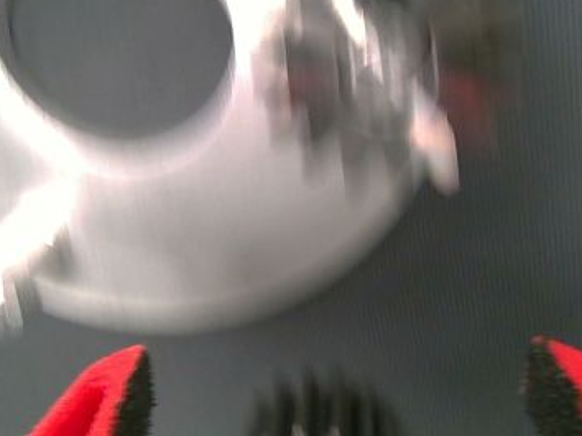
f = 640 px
Of the two, the disc located at (166, 218) and the blurred gear located at (387, 51), the one nearest the camera is the blurred gear.
Taking point (436, 107) as the reference, point (457, 273) is farther away by 23 mm.
Point (387, 300) appears at a camera distance of 161 mm.
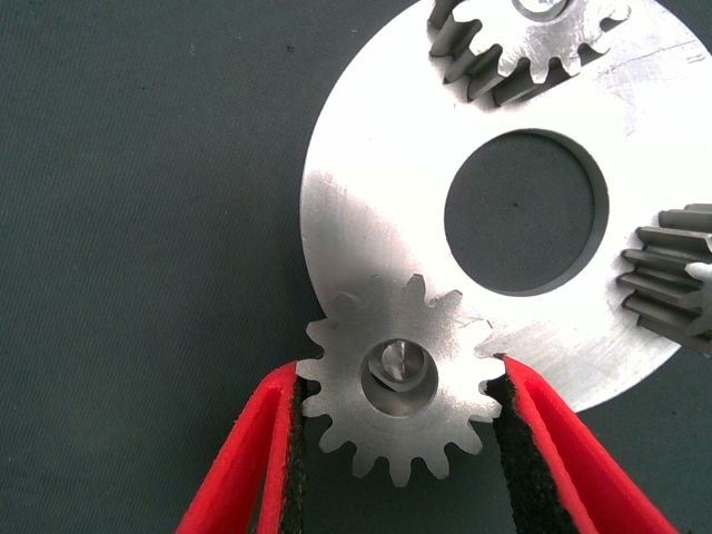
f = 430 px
Of the two, the white disc located at (367, 189) and the planetary gear located at (398, 393), the one nearest the camera is the planetary gear.
Point (156, 516) appears at a camera distance of 160 mm.
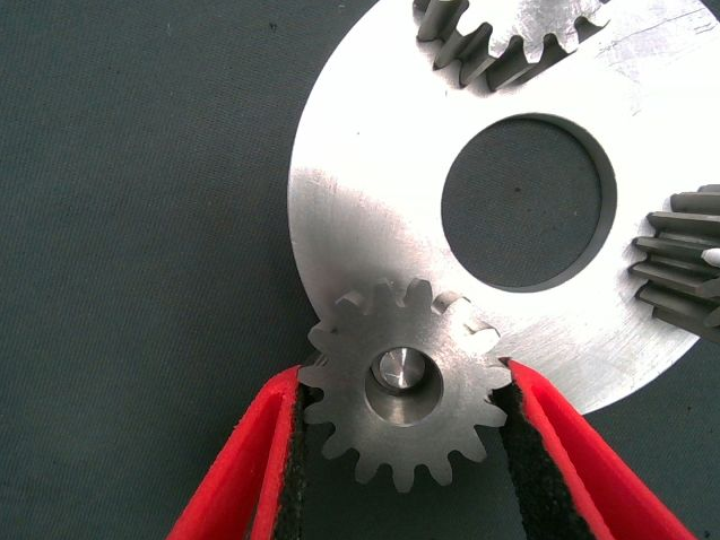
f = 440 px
Point (664, 243) appears at a camera distance of 119 mm.
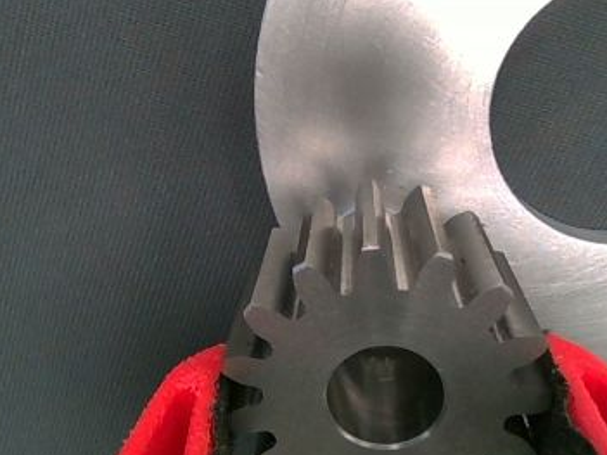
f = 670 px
The gear located at (384, 379) appears at a camera distance of 95 mm.
